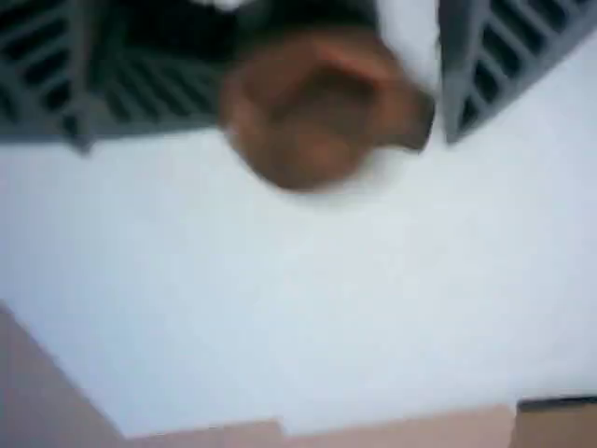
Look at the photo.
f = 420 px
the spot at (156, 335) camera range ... 210 mm.
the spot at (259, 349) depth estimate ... 219 mm.
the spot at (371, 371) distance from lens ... 233 mm.
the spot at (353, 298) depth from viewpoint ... 215 mm.
